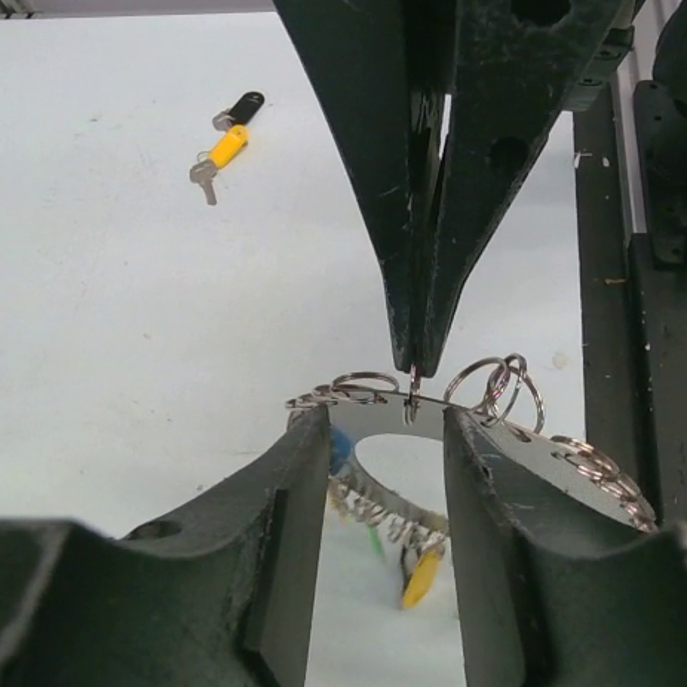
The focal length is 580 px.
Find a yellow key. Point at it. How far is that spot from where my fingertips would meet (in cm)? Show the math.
Where the fingertips would meet: pixel (383, 420), depth ≈ 14.9 cm
Yellow key: pixel (423, 576), depth ≈ 32.4 cm
Forward = object depth − fingertip depth = 32.4 − 14.9 = 17.5 cm
Right of the fingertips ≈ 2.0 cm
Down from the fingertips ≈ 10.8 cm
Distance = √(forward² + right² + down²) = √(17.5² + 2.0² + 10.8²) = 20.7 cm
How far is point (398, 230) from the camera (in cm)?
13.2
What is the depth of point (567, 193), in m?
0.474
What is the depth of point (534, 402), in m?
0.383
